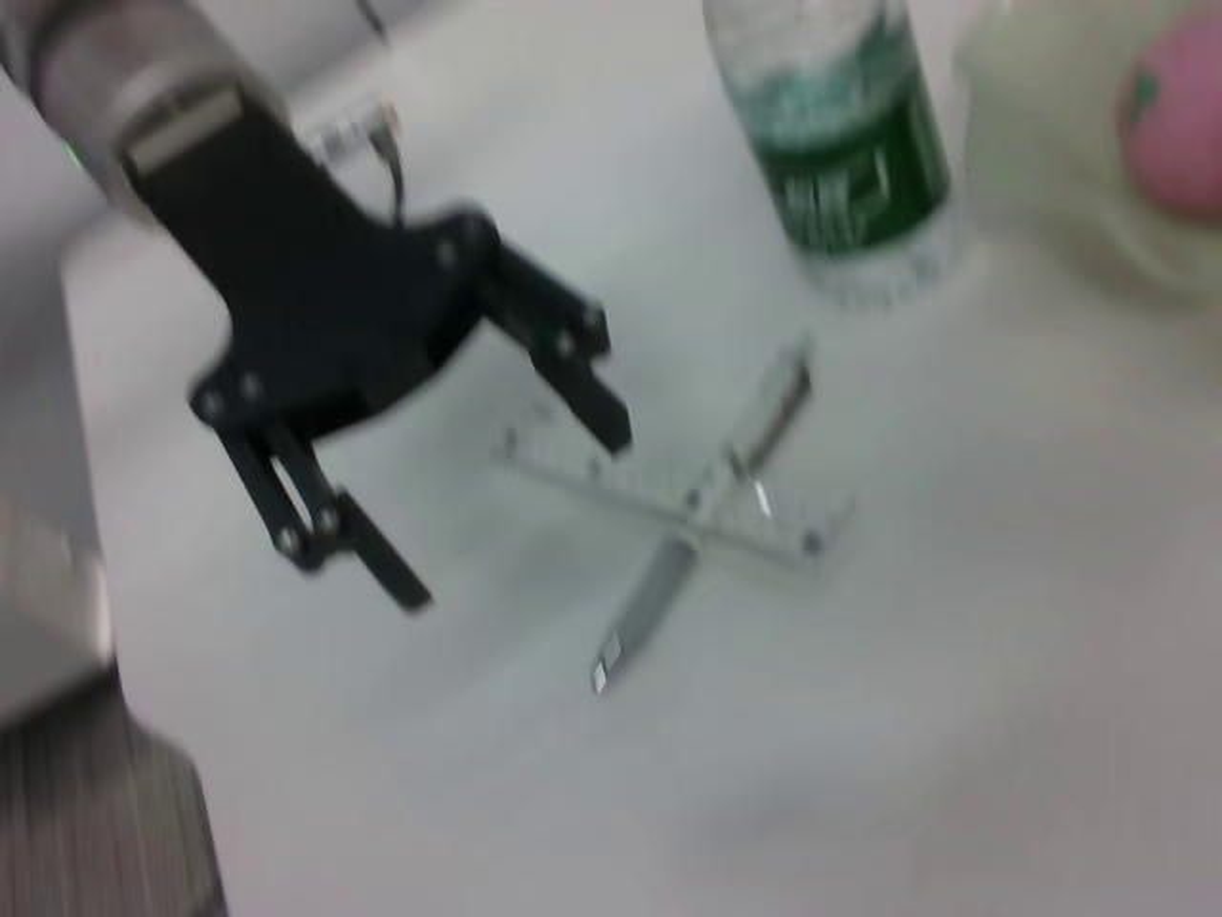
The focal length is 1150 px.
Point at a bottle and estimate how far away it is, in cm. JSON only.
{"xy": [825, 81], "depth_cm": 34.4}
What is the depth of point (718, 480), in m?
0.379
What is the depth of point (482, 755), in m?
0.363
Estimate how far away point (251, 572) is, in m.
0.460
